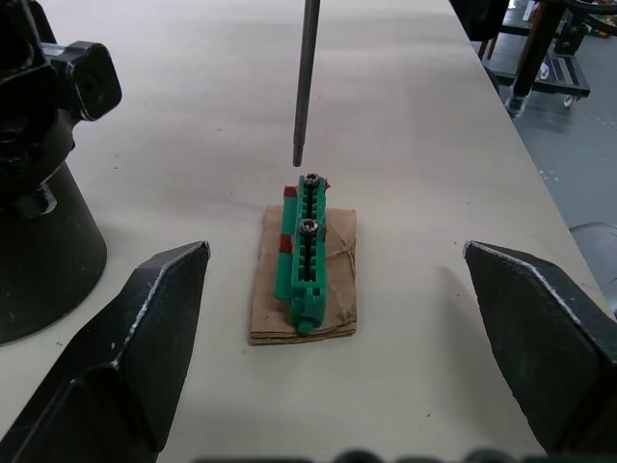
(1) Estimate the distance between the camera and the surface at 219,325. Use a full sentence.
Solution: The camera is separated from the surface at 219,325 by 4.0 in.
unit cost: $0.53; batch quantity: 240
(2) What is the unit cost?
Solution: The unit cost is $0.53.
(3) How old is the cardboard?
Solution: I can't tell the cardboard's age from the photo.
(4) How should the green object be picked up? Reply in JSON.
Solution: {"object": "green object", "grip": "close the fingers gently on its two long sides", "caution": "keep clear of the thin rod above it and lift slowly"}
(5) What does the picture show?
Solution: A green piece with two screws in it sits on a square of brown cardboard on a pale tabletop, with a thin dark rod above it and black gripper fingers on either side.
